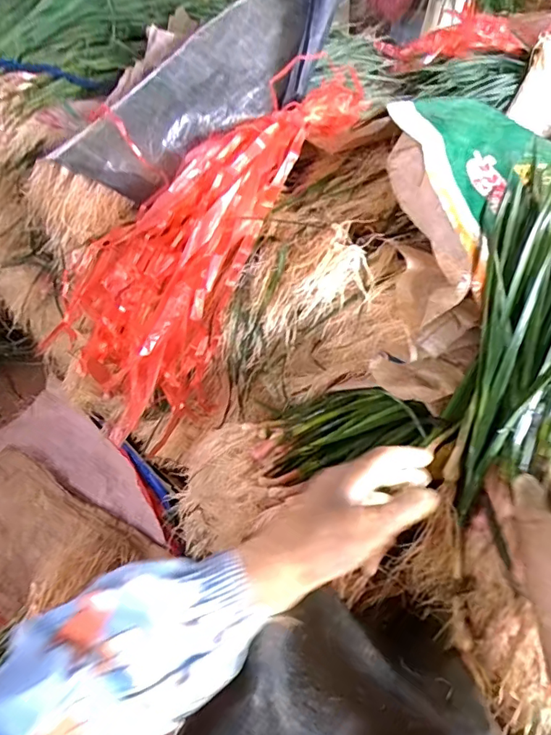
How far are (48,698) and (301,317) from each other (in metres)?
0.388

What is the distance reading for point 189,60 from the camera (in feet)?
2.244

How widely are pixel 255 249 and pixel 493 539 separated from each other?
37.4cm

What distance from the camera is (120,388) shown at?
2.565ft

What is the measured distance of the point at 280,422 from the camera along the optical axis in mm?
550

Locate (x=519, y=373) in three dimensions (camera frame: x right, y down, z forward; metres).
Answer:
(0.215, 0.006, 0.431)

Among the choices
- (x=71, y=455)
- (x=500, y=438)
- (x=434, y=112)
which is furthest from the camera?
(x=71, y=455)

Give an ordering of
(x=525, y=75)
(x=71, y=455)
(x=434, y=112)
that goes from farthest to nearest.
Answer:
(x=525, y=75) → (x=71, y=455) → (x=434, y=112)

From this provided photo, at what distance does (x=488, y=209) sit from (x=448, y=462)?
0.295 meters

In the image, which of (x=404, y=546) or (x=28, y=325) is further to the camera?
(x=28, y=325)

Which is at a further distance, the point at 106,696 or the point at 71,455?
the point at 71,455

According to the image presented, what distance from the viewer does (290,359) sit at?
59.3 centimetres

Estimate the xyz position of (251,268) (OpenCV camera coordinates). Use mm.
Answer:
(-27, -111, 549)

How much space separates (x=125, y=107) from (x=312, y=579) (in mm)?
641

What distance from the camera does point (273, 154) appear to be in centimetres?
58.1

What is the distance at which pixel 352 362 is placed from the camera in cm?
57.0

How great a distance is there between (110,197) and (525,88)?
3.046 ft

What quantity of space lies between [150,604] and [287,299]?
33.6 centimetres

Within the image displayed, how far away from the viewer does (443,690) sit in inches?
14.42

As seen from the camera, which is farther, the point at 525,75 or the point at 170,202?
the point at 525,75

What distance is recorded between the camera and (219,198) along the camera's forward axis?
1.859 ft

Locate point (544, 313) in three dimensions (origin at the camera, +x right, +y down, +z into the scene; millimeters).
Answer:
(246, -49, 446)

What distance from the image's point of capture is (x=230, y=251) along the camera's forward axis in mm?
560
